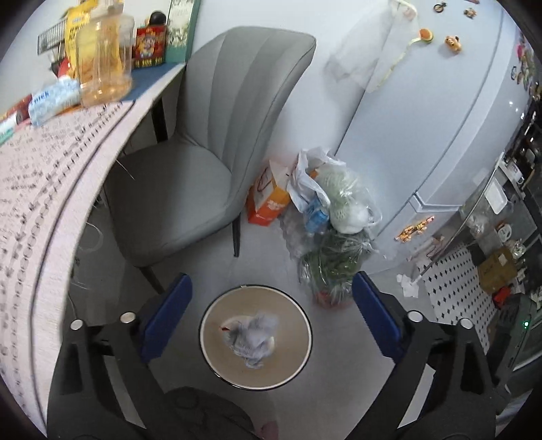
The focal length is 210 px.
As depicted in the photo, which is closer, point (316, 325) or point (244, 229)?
point (316, 325)

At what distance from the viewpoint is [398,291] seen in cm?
102.9

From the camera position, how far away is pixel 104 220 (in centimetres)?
87.6

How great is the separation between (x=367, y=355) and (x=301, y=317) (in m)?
0.690

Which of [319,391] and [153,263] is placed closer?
[153,263]

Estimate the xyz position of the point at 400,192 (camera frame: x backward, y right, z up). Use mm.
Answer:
(-647, 469, 88)

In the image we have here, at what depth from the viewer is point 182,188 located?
56.1cm

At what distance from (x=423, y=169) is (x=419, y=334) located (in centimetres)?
68.9

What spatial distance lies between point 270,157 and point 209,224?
1.954ft

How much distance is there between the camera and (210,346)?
396mm

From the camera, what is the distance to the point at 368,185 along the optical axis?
31.74 inches

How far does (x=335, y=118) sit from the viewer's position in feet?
2.854

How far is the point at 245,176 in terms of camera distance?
49.3 cm

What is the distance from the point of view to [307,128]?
35.52 inches

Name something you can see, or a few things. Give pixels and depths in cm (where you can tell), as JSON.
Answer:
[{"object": "grey chair", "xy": [203, 152], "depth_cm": 68.2}, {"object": "orange box", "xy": [268, 203], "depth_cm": 96.1}, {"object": "fridge", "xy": [440, 102]}, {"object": "crumpled printed paper", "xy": [252, 337], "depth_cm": 57.0}, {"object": "round cream trash bin", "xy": [298, 352], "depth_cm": 41.1}, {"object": "patterned cloth", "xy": [34, 190]}]

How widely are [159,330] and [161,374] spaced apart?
2.736 feet

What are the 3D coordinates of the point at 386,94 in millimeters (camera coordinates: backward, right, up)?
(-618, 454, 480)

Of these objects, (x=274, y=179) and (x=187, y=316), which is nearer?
(x=187, y=316)
